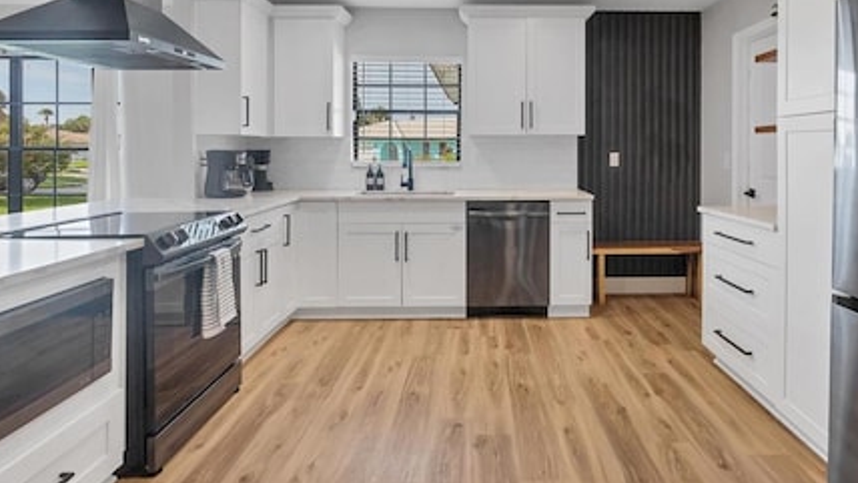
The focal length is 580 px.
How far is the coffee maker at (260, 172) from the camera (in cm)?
451.2
